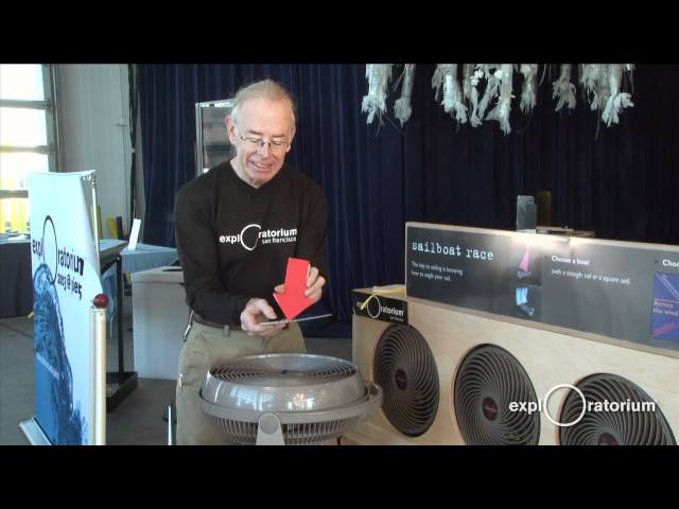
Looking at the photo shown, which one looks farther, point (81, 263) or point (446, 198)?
point (446, 198)

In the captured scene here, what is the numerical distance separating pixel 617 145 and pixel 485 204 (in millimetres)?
1896

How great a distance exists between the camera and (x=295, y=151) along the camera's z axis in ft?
21.6

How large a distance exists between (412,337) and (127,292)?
19.4ft

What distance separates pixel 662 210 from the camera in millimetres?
7418

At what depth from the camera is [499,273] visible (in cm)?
197

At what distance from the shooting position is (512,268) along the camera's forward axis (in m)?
1.92

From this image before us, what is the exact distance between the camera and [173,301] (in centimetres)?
480

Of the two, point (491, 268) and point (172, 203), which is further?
point (172, 203)

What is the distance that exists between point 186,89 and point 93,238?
6.28 metres

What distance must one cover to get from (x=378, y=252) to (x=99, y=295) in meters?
4.60

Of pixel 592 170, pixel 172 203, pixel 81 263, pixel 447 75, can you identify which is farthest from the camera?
pixel 172 203

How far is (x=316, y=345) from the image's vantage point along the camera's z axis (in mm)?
5742

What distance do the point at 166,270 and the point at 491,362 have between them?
335 cm

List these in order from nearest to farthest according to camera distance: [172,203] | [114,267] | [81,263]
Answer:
[81,263], [114,267], [172,203]

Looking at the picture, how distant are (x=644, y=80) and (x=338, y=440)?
259 inches

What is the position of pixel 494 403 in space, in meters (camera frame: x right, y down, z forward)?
(0.43, 0.42, 2.00)

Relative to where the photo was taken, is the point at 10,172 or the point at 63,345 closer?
the point at 63,345

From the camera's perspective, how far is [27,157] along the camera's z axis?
849 cm

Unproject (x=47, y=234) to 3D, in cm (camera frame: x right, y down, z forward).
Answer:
(-98, -7, 240)

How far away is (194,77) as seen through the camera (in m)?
7.70

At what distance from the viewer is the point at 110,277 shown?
18.4 ft

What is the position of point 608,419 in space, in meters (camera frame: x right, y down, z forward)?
(0.63, 0.39, 1.70)
